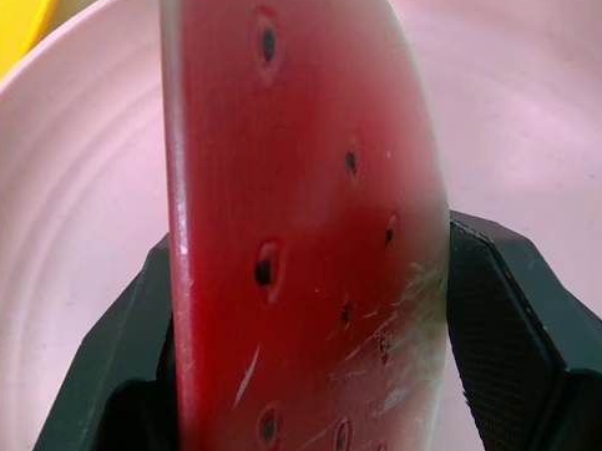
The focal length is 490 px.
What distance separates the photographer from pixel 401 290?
0.083m

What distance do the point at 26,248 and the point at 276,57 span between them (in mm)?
99

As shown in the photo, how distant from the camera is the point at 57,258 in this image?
127mm

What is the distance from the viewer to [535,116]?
12.4 cm

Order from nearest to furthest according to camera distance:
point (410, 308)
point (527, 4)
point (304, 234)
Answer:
point (304, 234), point (410, 308), point (527, 4)

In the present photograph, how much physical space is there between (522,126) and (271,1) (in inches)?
3.45

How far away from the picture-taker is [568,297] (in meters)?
0.069

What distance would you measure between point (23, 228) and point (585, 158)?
0.468 ft

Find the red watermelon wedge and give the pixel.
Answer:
[299, 213]

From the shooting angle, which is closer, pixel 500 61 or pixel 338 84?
pixel 338 84

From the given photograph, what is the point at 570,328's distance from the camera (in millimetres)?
66

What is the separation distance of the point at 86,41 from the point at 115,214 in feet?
0.146

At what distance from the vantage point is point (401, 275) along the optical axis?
82 millimetres

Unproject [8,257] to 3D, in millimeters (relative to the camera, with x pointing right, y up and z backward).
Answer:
(-76, -8, -124)

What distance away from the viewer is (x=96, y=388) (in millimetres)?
61

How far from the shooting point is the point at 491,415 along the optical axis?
0.253ft

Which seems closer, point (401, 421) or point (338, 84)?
point (338, 84)

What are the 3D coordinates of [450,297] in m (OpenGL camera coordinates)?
(0.026, -0.013, -0.089)
